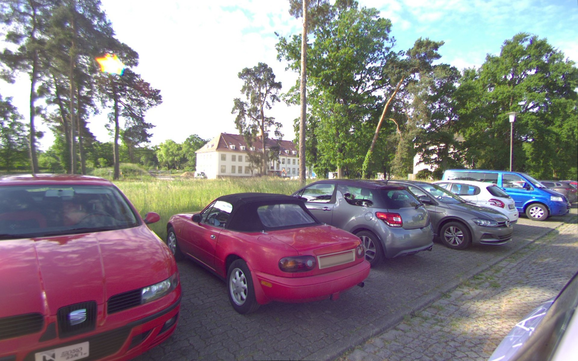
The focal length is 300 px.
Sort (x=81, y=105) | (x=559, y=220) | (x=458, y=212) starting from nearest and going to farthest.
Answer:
1. (x=458, y=212)
2. (x=559, y=220)
3. (x=81, y=105)

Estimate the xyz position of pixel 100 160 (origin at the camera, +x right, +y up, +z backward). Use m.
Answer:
(-47.72, 4.20, -77.41)

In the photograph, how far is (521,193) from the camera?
1236 centimetres

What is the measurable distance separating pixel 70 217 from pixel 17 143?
327 feet

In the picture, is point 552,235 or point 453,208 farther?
point 552,235

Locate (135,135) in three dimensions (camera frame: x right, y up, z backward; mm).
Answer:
(-22242, 6013, -44474)

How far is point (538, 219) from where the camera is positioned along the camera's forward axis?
11.8m

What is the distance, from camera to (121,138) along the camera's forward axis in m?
42.6

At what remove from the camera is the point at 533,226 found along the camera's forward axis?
10.0 m

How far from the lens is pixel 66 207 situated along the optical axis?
173 inches

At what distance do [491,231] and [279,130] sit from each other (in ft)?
168

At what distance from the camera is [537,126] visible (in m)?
47.6

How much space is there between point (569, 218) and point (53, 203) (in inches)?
670

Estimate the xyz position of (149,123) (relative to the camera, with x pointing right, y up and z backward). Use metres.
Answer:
(-19.93, 7.60, -43.92)

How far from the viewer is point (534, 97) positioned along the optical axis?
48312 millimetres

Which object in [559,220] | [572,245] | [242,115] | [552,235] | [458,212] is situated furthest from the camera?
[242,115]

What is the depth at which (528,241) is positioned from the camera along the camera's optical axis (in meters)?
7.48

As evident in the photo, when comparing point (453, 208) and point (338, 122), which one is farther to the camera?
point (338, 122)

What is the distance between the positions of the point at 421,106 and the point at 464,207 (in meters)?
36.1

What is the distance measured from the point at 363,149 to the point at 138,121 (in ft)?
108

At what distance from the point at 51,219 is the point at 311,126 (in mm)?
69849

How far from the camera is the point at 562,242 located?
7.47 m

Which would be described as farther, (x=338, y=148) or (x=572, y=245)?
(x=338, y=148)
